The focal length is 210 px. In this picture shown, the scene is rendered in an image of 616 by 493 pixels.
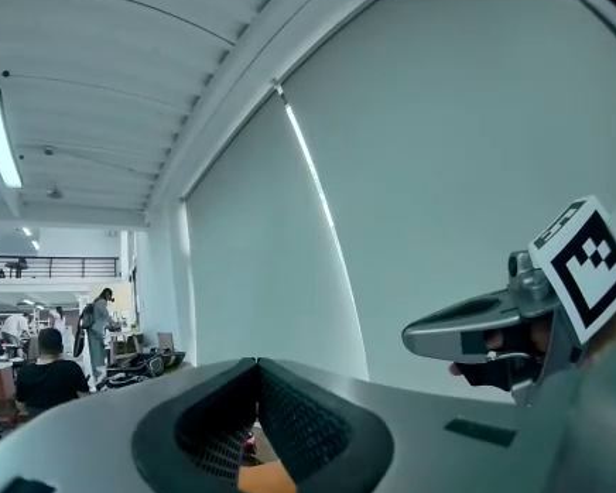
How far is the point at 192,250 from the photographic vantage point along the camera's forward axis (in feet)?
6.430

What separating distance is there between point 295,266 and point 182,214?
1.671 m

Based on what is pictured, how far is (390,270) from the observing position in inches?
35.29

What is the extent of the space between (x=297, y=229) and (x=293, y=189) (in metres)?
0.231

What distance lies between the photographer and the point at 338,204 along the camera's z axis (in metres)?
1.042

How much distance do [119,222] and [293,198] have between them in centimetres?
269.9

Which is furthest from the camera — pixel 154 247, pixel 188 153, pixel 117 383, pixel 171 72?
pixel 154 247

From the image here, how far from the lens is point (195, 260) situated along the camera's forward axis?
1905 millimetres

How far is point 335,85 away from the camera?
1.029 meters

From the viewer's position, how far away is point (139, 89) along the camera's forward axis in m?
1.058

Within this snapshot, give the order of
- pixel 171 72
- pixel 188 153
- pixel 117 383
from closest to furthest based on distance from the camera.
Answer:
pixel 117 383 < pixel 171 72 < pixel 188 153

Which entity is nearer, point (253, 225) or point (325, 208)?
point (325, 208)

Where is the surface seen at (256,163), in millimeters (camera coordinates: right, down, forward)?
(-338, -583, 1395)

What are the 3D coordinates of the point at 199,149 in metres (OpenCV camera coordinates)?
(-0.916, -0.885, 1.627)

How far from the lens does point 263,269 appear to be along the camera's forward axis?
4.386ft

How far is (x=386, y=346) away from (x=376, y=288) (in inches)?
10.01

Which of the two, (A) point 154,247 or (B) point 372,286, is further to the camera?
(A) point 154,247

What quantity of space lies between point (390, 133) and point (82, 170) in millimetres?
2717

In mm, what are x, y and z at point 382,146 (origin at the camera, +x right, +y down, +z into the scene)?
(339, -437, 913)

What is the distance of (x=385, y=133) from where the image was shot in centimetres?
90.1

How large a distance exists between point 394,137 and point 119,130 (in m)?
2.092

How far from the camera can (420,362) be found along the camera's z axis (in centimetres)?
79.6

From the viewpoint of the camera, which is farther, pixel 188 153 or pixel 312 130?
pixel 188 153
